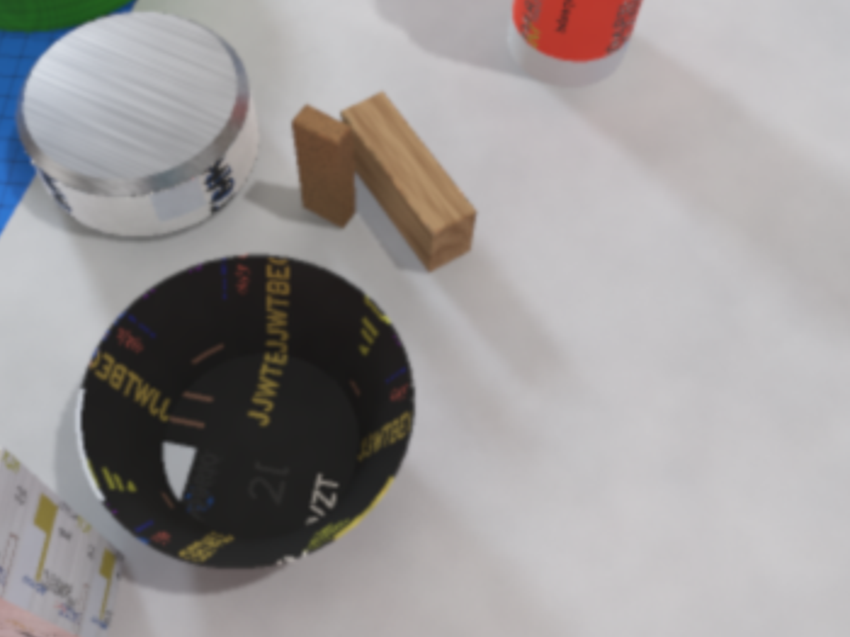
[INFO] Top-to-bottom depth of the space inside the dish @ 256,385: 37 mm
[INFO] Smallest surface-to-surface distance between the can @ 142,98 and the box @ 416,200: 33 mm
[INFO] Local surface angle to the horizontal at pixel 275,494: 0°
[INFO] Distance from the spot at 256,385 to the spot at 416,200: 85 mm
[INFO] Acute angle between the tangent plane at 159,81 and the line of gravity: 90°
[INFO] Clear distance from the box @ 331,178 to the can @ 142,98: 24 mm
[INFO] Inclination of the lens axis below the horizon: 63°
